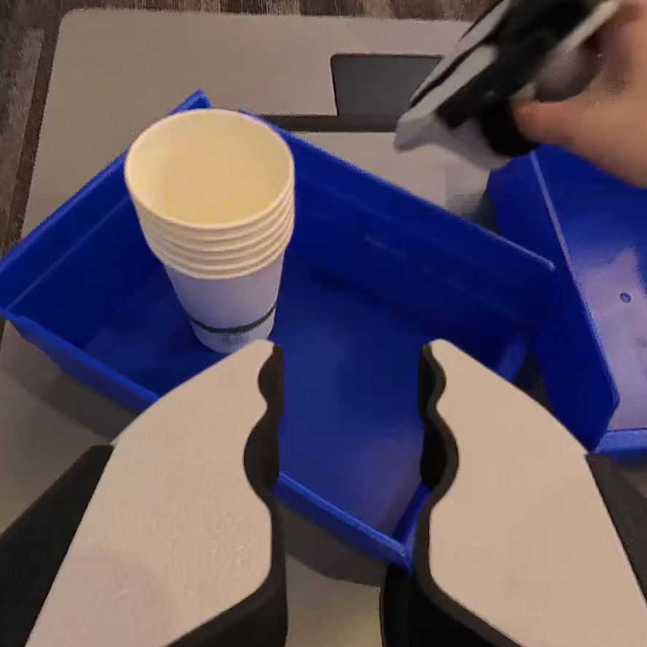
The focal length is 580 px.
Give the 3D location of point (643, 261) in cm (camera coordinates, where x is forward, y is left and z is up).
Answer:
(51.3, -28.7, 5.1)

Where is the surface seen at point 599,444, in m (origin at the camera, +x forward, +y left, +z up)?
(0.356, -0.177, -0.079)

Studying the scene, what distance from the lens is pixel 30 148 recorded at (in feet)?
5.190

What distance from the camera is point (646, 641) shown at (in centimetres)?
6.1

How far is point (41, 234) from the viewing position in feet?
1.217

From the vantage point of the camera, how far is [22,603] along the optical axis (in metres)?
0.068

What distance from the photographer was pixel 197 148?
345 mm

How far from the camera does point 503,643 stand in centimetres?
6.1

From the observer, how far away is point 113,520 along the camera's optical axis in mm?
80

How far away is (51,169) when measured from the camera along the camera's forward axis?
1.758ft

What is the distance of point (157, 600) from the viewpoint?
2.65 inches
